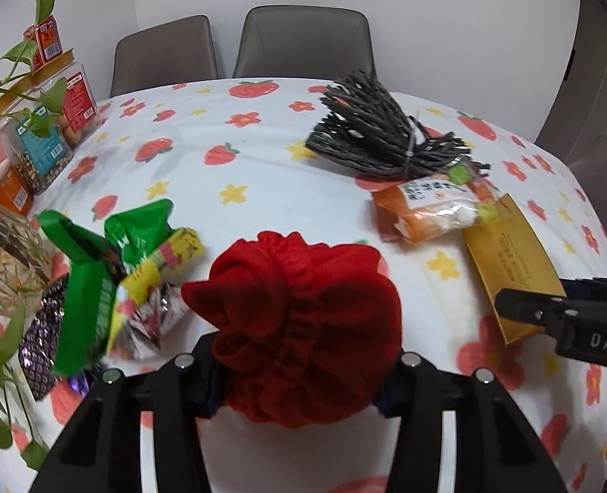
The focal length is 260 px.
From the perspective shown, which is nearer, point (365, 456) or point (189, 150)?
point (365, 456)

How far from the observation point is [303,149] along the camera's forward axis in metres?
0.247

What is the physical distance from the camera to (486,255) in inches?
6.05

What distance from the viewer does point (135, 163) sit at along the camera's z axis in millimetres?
241

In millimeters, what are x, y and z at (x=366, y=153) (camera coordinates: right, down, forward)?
(56, -82, 212)

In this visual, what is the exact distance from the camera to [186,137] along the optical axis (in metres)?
0.267

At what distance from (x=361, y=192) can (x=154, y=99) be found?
417mm

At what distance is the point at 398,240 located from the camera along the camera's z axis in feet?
0.610

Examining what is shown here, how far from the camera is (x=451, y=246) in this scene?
185mm

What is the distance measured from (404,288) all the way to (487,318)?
73 mm

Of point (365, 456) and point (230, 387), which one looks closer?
point (230, 387)

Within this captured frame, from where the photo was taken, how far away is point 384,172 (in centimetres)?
21.1

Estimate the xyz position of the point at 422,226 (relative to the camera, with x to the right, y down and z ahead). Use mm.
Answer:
(78, -13, 156)

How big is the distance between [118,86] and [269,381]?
1047 millimetres

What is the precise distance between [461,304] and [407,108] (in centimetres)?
30.5

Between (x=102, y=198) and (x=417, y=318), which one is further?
(x=102, y=198)

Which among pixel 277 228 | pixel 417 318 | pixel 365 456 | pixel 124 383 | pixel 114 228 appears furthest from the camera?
pixel 277 228

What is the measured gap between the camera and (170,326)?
4.58 inches

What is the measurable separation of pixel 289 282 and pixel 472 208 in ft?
0.501

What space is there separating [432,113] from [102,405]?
46.3cm

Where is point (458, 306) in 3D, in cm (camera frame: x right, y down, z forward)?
(11.0, 4.2, 15.5)

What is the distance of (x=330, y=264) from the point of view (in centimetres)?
7.6

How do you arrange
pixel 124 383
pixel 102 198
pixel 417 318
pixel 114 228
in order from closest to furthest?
1. pixel 124 383
2. pixel 114 228
3. pixel 417 318
4. pixel 102 198
